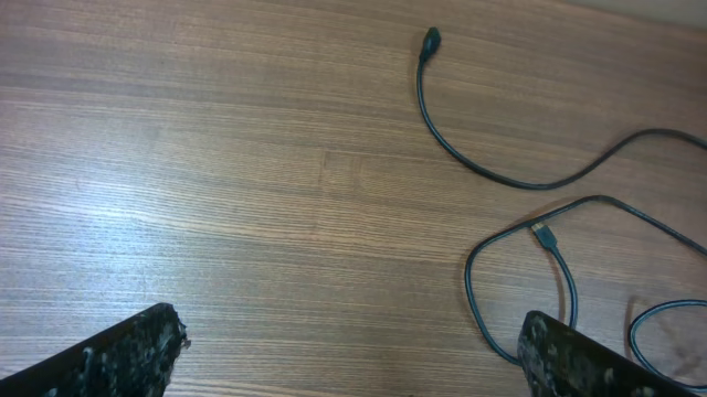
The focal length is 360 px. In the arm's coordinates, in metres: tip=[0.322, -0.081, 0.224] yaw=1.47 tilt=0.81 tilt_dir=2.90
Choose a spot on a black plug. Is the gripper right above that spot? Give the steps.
Black plug: pixel (433, 39)
Spot straight below the gripper: (313, 325)
Offset right in the picture ≈ 0.125 m
Offset up in the picture ≈ 0.321 m
Picture right, in the arm's axes = (cos(yaw), sin(yaw)) = (cos(1.47), sin(1.47)) = (0.101, 0.995)
Picture up, in the arm's axes = (-sin(yaw), cos(yaw)) = (-0.995, 0.101)
Move = offset right · picture right + offset up · picture up = 0.125 · (0.101, 0.995) + 0.321 · (-0.995, 0.101) = (-0.307, 0.157) m
Goal = tip + move = (0.322, -0.081) + (-0.307, 0.157) = (0.015, 0.076) m
Distance to move = √((-0.307)² + 0.157²) = 0.345 m
Lined up (within 0.02 m)? 0.345 ≥ 0.02, so no
